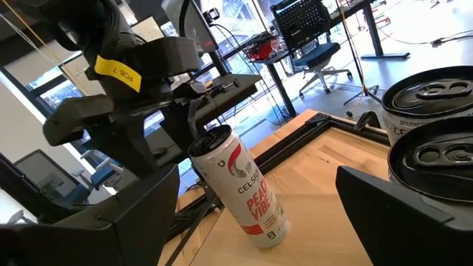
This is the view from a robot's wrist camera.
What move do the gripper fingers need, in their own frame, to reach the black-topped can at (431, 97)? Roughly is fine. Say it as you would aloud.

ten centimetres to the right, three centimetres up, four centimetres forward

